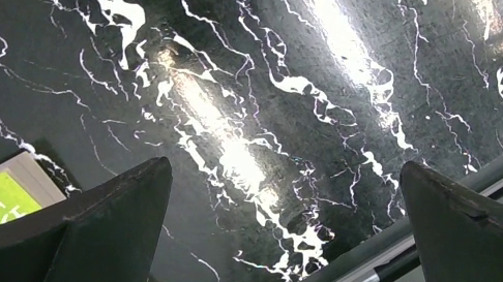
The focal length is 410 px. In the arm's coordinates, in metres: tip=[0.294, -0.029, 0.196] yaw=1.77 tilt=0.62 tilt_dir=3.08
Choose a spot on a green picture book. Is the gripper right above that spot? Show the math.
Green picture book: at (12, 191)
Spot straight below the gripper: (246, 81)
Offset right in the picture ≈ -0.170 m
Offset up in the picture ≈ -0.071 m
Picture right, in the arm's axes = (cos(yaw), sin(yaw)) = (cos(1.77), sin(1.77)) = (-0.198, 0.980)
Picture up, in the arm's axes = (-sin(yaw), cos(yaw)) = (-0.980, -0.198)
Move = offset right × picture right + offset up × picture up = -0.170 × (-0.198, 0.980) + (-0.071) × (-0.980, -0.198) = (0.103, -0.153) m
Target = tip + move = (0.294, -0.029) + (0.103, -0.153) = (0.397, -0.182) m
Distance to move = √(0.103² + (-0.153)²) = 0.184 m
Lined up (within 0.02 m)? 0.184 ≥ 0.02, so no
